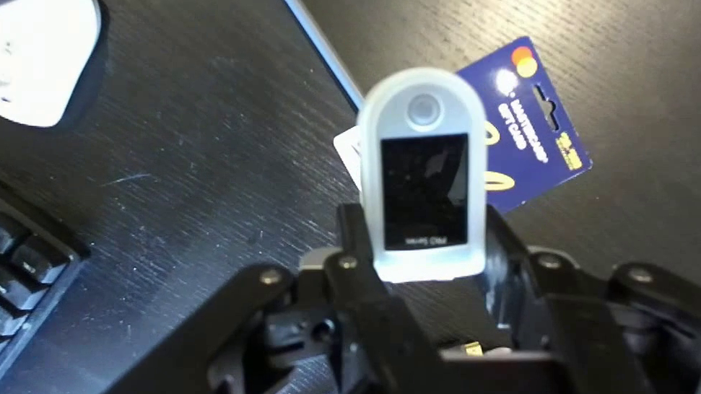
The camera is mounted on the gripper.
The spot at pixel x=450, y=319 and the spot at pixel x=478, y=242: distance? In inches, please. No need to be exact.
=> Straight line: 8 inches.
Give me the range from the camera to the spot at pixel x=478, y=242. In inches, please. No need to be exact.
=> It's about 6 inches away.
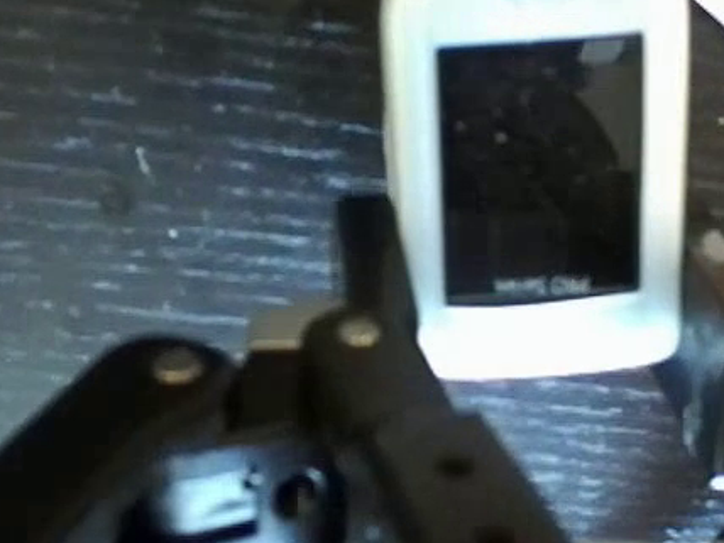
The spot at pixel x=222, y=239 and the spot at pixel x=701, y=371: distance? In inches, please. No need to be exact.
=> Straight line: 3 inches.
Give me the range from the camera to the spot at pixel x=222, y=239. In inches, please. No need to be exact.
=> It's about 7 inches away.
